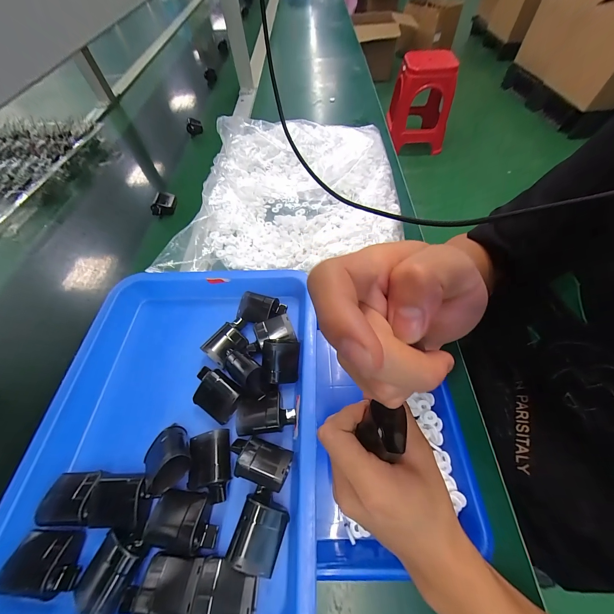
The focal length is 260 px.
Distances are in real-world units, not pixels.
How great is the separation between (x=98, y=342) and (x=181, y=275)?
0.126 m

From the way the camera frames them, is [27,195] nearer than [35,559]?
No

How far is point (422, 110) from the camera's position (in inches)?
78.05

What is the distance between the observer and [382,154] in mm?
504

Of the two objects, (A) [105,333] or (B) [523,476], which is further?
(A) [105,333]

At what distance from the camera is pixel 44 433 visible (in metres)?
0.265

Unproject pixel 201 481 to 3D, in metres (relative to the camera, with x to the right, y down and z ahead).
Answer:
(-0.088, 0.145, 0.215)

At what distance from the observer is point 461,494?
0.229 meters

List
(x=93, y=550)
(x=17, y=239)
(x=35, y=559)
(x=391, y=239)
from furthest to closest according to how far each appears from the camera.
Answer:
(x=17, y=239), (x=391, y=239), (x=35, y=559), (x=93, y=550)

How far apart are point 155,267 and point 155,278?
0.146ft

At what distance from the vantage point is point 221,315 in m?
0.350

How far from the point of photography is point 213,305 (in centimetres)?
34.6

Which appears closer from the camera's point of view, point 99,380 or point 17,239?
point 99,380

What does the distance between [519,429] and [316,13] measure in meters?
2.379

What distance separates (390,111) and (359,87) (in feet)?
4.291

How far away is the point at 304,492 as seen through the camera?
0.213 m

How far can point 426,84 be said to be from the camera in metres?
1.621

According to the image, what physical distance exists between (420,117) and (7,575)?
2.720 metres

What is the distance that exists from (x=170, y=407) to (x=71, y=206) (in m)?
0.582

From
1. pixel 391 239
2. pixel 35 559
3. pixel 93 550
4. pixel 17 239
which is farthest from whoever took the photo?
pixel 17 239

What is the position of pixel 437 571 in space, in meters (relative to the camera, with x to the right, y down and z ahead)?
(0.084, 0.171, 0.167)

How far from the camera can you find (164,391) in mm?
331

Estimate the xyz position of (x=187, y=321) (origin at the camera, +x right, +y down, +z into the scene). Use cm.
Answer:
(-16.2, 2.0, 35.0)
